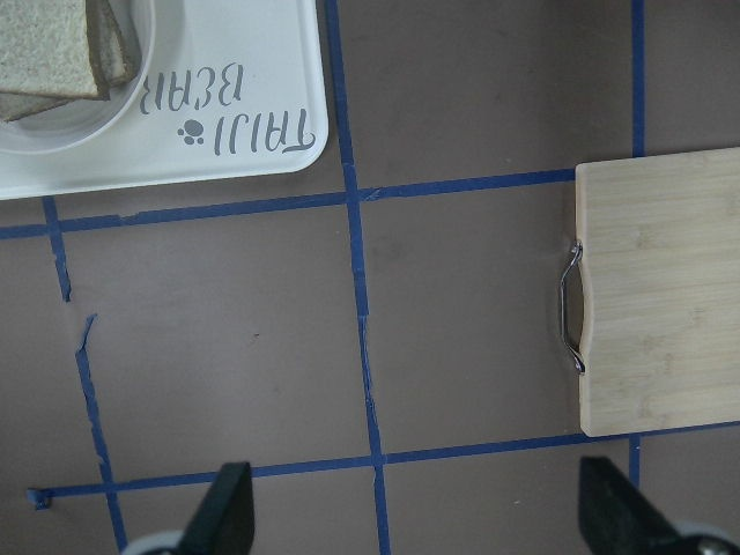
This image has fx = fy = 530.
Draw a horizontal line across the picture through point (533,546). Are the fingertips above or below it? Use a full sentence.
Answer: In the picture, the fingertips are above point (533,546).
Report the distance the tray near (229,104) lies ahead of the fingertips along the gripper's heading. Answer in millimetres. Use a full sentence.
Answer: The approach depth from the fingertips to the tray near (229,104) is about 273 millimetres.
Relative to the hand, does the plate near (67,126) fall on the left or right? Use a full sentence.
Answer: To bring the tool in line with the plate near (67,126), nudge it left.
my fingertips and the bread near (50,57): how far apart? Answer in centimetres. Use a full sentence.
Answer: The gap between the jaw tips and the bread near (50,57) is about 39.1 centimetres.
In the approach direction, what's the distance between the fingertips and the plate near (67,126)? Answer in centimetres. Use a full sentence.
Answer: Depth-wise, along the approach, the plate near (67,126) lies in front of the fingers by 27.3 centimetres.
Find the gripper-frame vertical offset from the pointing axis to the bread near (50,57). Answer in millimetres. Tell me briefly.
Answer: Go 194 millimetres up.
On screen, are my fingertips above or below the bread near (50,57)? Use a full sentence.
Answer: In the photo, the fingertips are below the bread near (50,57).
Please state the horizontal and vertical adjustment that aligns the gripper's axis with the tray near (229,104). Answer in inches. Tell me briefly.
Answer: You'd move 4.9 inches to the left and 6.6 inches up.
